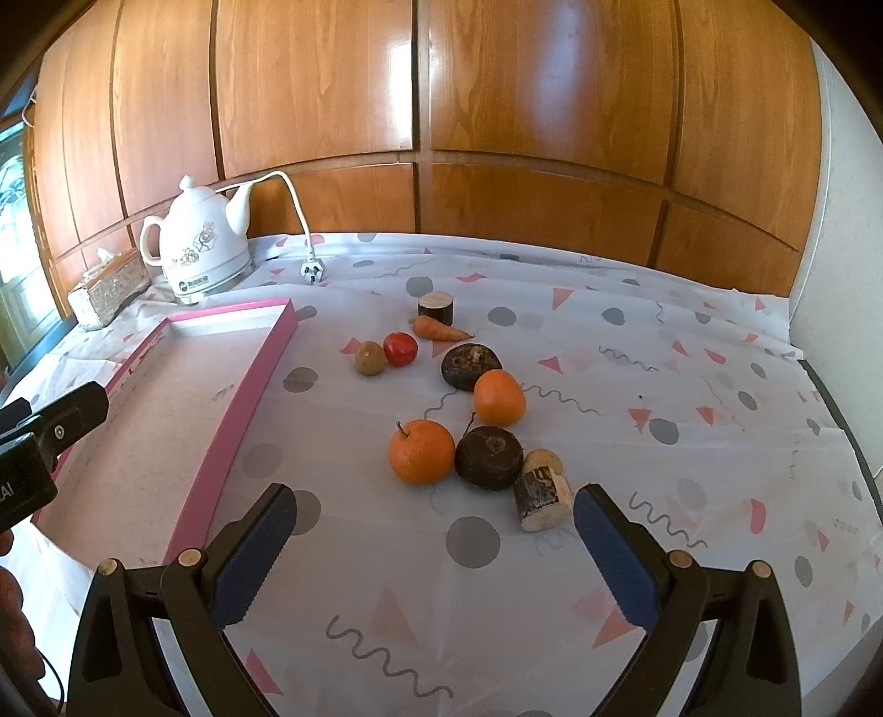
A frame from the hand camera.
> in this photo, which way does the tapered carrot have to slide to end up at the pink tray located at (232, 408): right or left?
left
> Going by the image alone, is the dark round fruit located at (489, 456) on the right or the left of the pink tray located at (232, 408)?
right
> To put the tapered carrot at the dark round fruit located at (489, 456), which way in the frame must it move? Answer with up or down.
down
